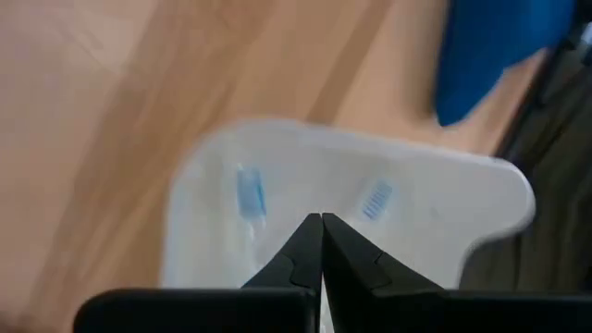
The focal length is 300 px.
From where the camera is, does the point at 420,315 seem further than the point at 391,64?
No

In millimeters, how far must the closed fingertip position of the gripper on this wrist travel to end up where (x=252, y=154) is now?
70

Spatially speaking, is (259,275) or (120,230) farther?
(120,230)

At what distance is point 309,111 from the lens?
0.17 meters

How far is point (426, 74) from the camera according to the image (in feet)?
0.63

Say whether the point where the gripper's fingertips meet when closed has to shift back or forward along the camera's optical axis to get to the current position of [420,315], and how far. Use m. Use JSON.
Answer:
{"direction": "back", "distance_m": 0.069}

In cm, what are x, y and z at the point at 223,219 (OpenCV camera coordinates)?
(-4.1, 2.8, 16.4)

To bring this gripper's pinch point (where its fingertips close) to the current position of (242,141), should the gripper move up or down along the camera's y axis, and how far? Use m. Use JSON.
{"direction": "up", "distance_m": 0.034}

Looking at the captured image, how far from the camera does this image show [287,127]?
0.550 ft

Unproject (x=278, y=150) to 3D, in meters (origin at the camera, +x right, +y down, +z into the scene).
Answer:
(-0.011, -0.011, 0.168)

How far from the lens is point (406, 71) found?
0.19m

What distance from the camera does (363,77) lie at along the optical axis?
0.586ft

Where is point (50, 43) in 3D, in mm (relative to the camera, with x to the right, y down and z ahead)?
(-106, -54, 126)

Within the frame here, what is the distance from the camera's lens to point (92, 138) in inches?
5.40

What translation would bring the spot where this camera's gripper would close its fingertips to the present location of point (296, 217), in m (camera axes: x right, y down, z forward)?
(-0.011, 0.010, 0.069)

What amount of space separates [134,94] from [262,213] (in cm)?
8.8

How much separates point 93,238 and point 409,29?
0.21 metres

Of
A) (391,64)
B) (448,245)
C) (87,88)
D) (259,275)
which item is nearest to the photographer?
(259,275)

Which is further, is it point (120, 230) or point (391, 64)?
point (391, 64)

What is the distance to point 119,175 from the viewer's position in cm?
14.4

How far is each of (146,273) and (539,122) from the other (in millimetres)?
298

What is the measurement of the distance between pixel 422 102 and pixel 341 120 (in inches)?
2.37

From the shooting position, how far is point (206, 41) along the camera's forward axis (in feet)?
0.48

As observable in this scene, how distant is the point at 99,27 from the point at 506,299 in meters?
0.17

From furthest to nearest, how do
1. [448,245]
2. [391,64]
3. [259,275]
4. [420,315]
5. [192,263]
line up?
[448,245]
[391,64]
[192,263]
[259,275]
[420,315]

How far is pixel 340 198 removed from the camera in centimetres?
18.6
